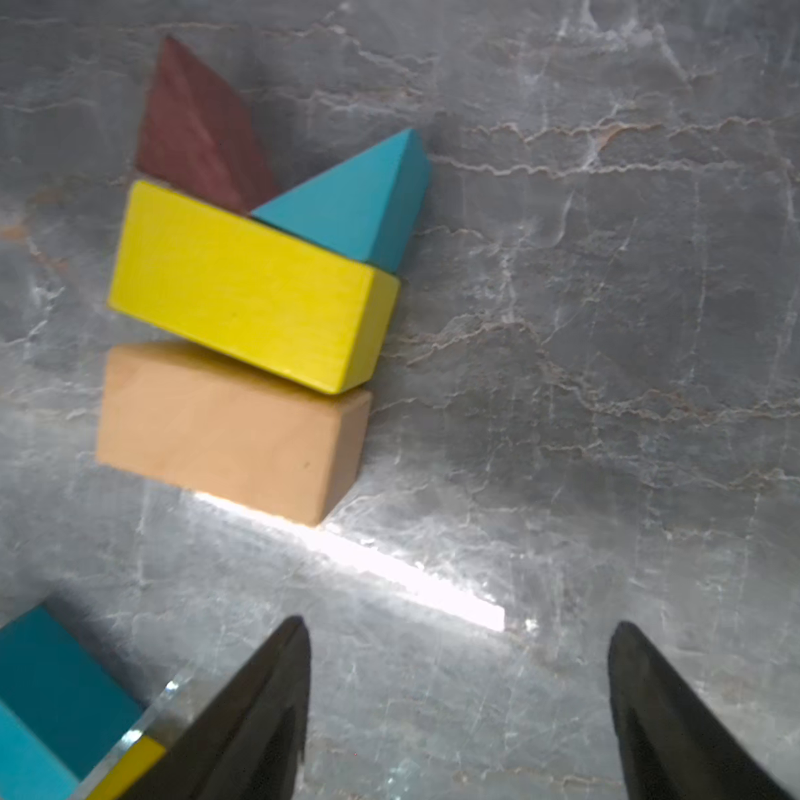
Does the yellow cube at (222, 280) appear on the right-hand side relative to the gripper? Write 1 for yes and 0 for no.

0

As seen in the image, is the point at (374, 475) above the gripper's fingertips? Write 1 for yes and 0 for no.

1

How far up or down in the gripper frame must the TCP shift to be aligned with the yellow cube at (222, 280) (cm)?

up: 6.2 centimeters

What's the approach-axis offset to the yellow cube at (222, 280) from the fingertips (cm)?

around 4.2 centimeters

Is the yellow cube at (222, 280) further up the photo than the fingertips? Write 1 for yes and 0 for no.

1

